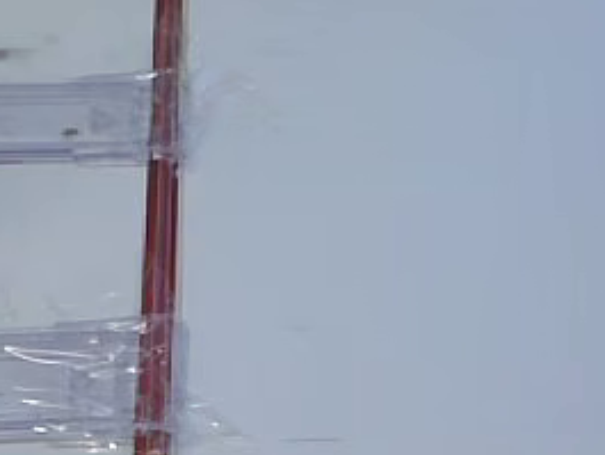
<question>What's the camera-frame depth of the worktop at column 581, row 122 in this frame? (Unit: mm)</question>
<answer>It's roughly 402 millimeters from the lens.</answer>
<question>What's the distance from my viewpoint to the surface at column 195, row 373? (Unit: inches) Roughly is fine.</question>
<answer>Depth: 13 inches.</answer>
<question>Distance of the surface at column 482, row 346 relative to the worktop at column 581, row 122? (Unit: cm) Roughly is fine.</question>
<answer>Roughly 11 centimeters in a straight line.</answer>
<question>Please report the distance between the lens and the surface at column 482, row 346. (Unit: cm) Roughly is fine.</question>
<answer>The surface at column 482, row 346 sits about 34 centimeters away.</answer>
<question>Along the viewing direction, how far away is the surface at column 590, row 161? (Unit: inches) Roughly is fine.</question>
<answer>The surface at column 590, row 161 sits about 15 inches away.</answer>
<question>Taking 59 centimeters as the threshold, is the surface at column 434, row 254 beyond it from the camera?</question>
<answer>nope</answer>
